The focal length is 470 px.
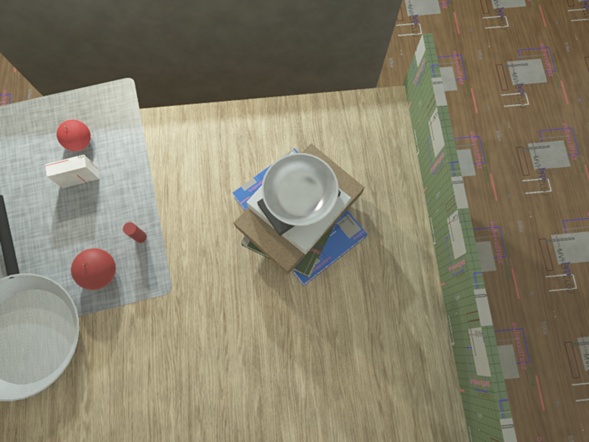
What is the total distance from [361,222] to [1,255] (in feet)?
2.529

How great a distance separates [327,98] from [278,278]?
0.435 meters

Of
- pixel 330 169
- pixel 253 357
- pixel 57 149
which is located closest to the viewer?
pixel 330 169

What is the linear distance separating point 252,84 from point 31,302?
2.751ft

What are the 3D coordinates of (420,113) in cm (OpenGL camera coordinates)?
(26.9, 23.0, -100.7)

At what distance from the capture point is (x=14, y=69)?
2013mm

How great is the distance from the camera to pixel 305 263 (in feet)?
3.059

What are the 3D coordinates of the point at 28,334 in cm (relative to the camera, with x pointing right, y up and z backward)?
(-53.7, -22.8, -94.7)

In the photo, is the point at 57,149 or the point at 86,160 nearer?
the point at 86,160

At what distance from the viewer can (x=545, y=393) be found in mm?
1650

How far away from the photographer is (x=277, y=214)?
0.835 m

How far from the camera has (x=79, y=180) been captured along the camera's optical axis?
1.023 meters

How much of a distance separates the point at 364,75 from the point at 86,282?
0.974 metres

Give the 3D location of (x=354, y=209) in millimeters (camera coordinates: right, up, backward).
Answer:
(131, 25, -1021)

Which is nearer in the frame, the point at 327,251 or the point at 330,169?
the point at 330,169

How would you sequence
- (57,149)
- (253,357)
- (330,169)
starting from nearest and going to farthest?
(330,169), (253,357), (57,149)

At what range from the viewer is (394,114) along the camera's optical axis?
1083 mm

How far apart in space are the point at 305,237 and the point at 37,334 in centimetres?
58.0

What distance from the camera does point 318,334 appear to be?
94.9 cm

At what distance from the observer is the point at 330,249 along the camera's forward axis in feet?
3.164

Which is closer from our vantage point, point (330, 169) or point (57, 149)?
point (330, 169)

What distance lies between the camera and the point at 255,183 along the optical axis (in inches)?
39.55

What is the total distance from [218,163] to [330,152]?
25.3 centimetres
